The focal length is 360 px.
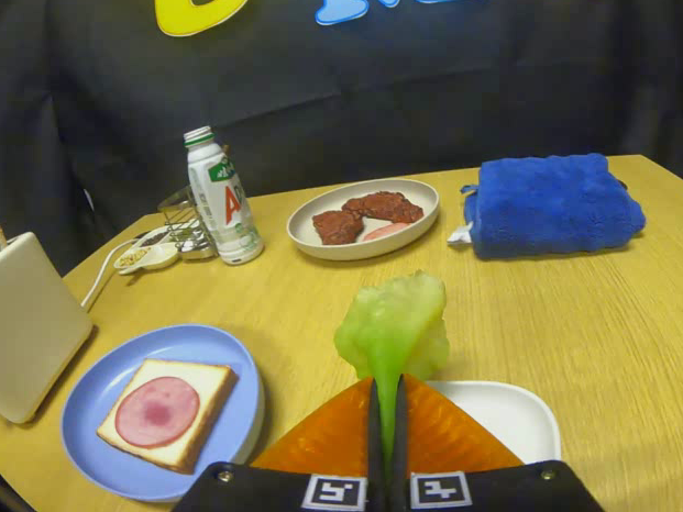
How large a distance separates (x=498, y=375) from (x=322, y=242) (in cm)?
30.1

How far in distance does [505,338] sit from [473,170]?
0.456 meters

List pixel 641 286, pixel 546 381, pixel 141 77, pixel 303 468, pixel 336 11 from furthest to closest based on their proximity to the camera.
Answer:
1. pixel 141 77
2. pixel 336 11
3. pixel 641 286
4. pixel 546 381
5. pixel 303 468

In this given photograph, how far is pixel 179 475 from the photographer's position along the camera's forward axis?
18.4 centimetres

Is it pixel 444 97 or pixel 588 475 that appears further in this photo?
pixel 444 97

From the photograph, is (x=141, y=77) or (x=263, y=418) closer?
(x=263, y=418)

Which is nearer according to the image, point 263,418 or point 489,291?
point 263,418

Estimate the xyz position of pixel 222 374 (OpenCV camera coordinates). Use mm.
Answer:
(-95, 106, 259)

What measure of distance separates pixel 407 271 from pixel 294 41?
23.64 inches

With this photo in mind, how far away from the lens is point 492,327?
0.861 ft

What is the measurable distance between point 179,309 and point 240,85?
1.862 ft

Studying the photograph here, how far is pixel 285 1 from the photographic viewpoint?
1.855ft

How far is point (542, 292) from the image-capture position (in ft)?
0.907

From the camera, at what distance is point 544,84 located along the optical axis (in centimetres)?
54.3

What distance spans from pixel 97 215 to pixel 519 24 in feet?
4.279

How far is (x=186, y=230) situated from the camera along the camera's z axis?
0.535 m

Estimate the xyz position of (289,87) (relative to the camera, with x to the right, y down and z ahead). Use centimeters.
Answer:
(-11.8, -39.8, 66.9)

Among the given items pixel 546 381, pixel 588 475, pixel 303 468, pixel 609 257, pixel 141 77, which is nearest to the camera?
pixel 303 468

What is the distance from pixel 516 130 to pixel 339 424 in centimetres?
70.5

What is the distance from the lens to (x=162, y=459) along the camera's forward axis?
18.6 cm

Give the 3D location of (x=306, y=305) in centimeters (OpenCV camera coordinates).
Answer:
(-3.7, 5.9, 36.5)

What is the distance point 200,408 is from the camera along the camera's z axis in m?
0.229

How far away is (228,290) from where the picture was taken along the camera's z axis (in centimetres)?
43.0
